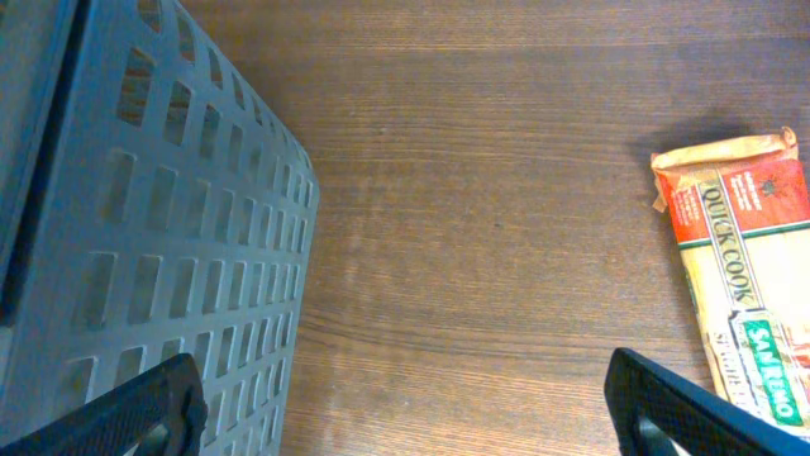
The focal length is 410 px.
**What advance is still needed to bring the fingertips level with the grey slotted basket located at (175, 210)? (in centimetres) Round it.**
Approx. 9 cm.

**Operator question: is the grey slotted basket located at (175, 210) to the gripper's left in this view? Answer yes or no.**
Yes

